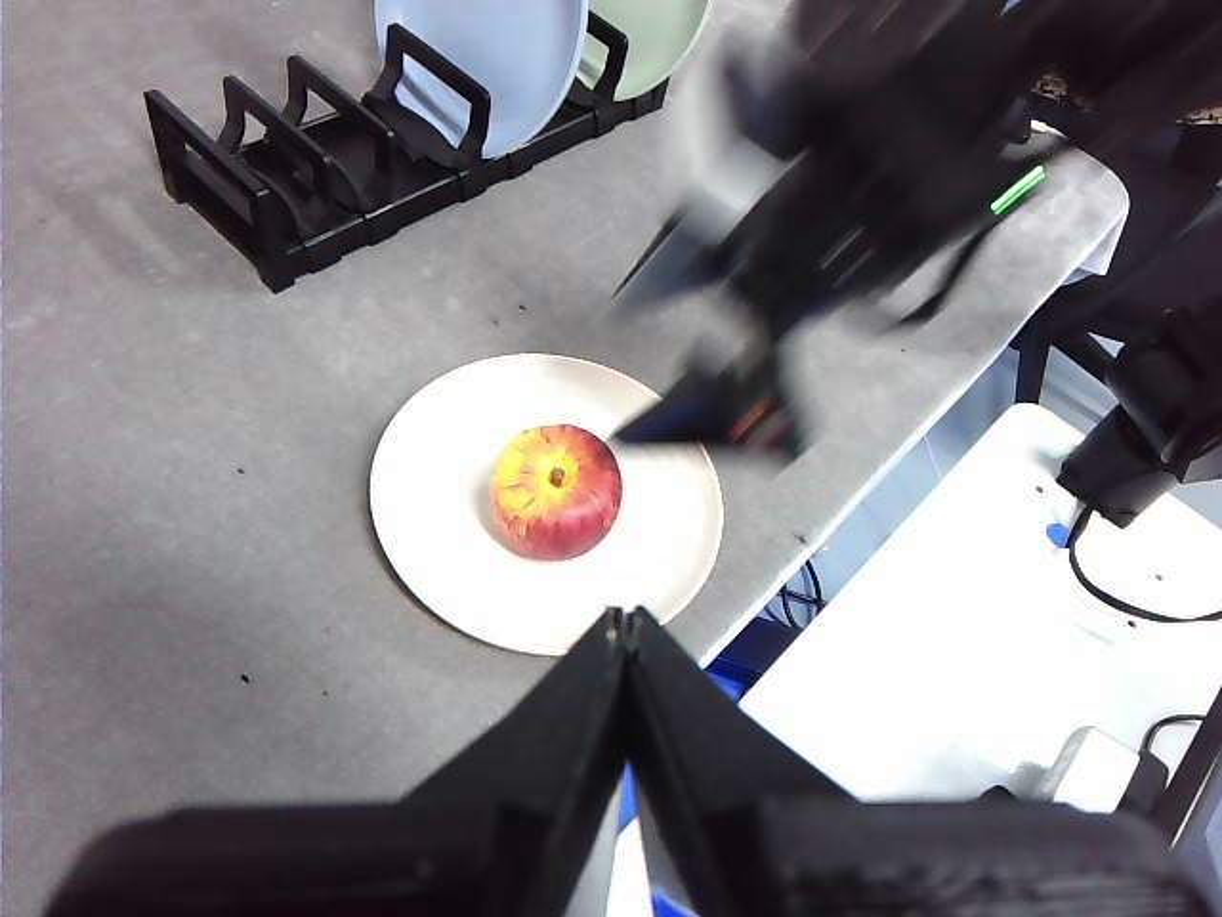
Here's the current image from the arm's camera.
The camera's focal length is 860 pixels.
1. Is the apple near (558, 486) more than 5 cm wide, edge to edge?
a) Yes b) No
a
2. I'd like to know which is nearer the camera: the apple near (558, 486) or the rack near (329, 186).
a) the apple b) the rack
a
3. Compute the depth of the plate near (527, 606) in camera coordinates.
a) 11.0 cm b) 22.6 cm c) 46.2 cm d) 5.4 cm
c
